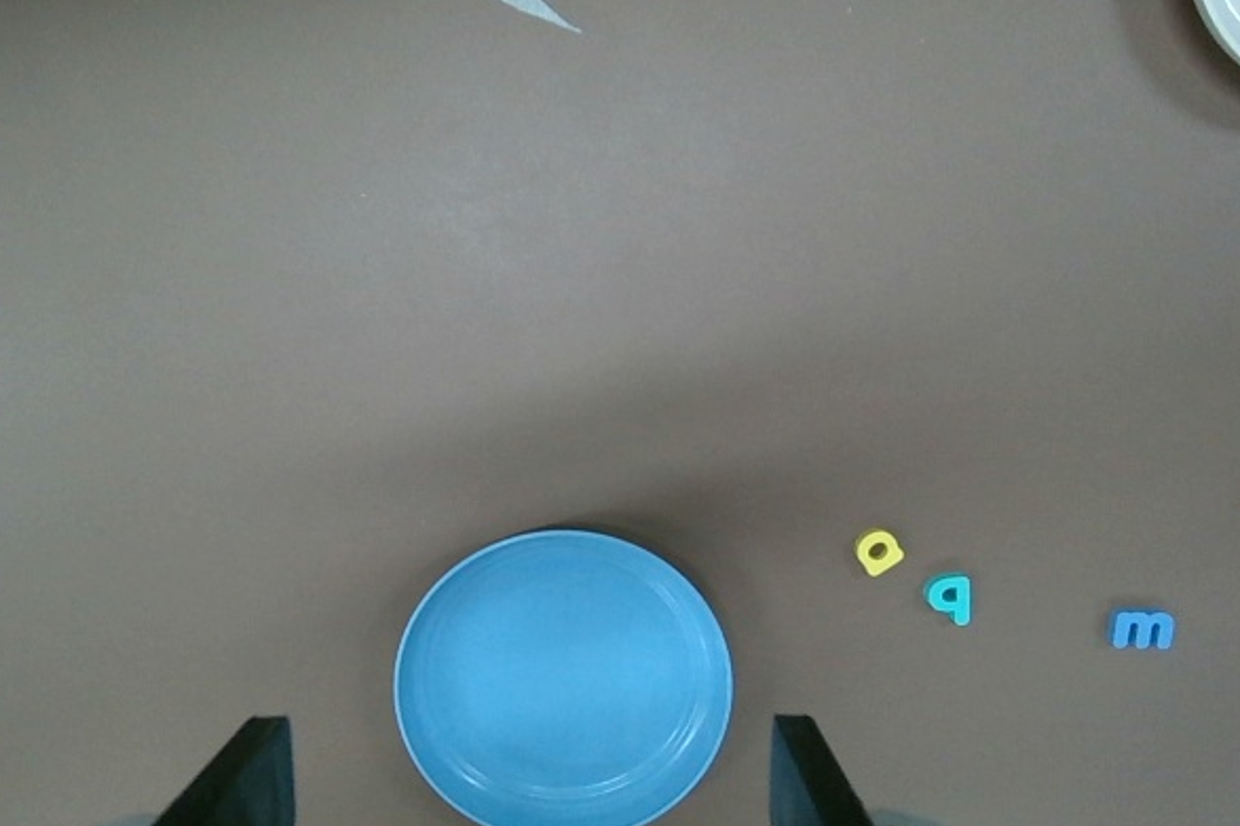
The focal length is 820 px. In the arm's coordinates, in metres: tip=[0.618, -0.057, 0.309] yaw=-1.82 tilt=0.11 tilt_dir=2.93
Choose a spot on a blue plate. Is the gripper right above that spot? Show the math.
Blue plate: at (567, 679)
Where the gripper would land: (565, 426)
Error right in the picture ≈ -0.002 m
Error up in the picture ≈ -0.153 m
Picture right, in the arm's axes = (cos(yaw), sin(yaw)) = (cos(-1.82), sin(-1.82)) = (-0.247, -0.969)
Picture up, in the arm's axes = (-sin(yaw), cos(yaw)) = (0.969, -0.247)
Move = error right × picture right + error up × picture up = -0.002 × (-0.247, -0.969) + (-0.153) × (0.969, -0.247) = (-0.148, 0.040) m
New position = tip + move = (0.618, -0.057) + (-0.148, 0.040) = (0.470, -0.017) m
Distance to move = √((-0.148)² + 0.040²) = 0.153 m
Lined up (within 0.02 m)? 0.153 ≥ 0.02, so no
